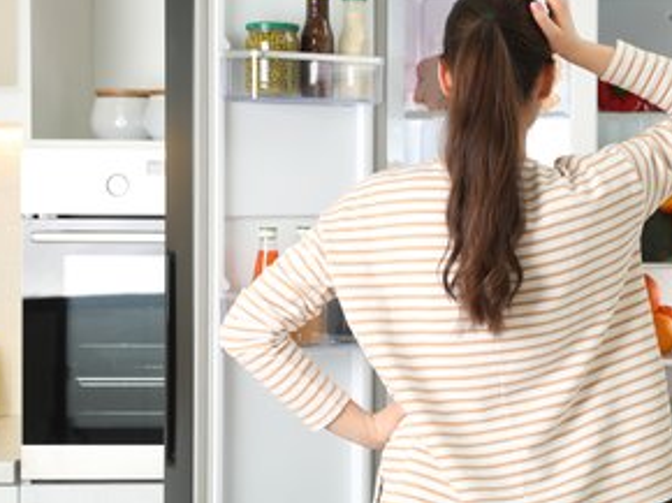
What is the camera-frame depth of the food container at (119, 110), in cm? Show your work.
Opposite edges: (90, 115), (146, 115)
Actual span across the line of sight: about 11.9 cm
Span in the image = 146 - 90 = 56 px
Focal length: about 1440 px
Depth = focal length * actual span / span in the image = 1440 * 11.9 / 56 = 306.0 cm
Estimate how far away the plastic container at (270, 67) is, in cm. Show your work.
Opposite edges: (272, 20), (272, 96)
Actual span across the line of sight: about 13.8 cm
Span in the image = 96 - 20 = 76 px
Depth = focal length * actual span / span in the image = 1440 * 13.8 / 76 = 261.5 cm
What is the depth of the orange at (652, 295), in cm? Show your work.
Opposite edges: (649, 274), (657, 311)
Actual span across the line of sight: about 8.0 cm
Span in the image = sqrt((657 - 649)^2 + (311 - 274)^2) = 38 px
Depth = focal length * actual span / span in the image = 1440 * 8.0 / 38 = 303.2 cm
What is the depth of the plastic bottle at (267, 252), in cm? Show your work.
Opposite edges: (264, 226), (257, 276)
Actual span across the line of sight: about 9.4 cm
Span in the image = sqrt((264 - 257)^2 + (276 - 226)^2) = 50 px
Depth = focal length * actual span / span in the image = 1440 * 9.4 / 50 = 270.7 cm
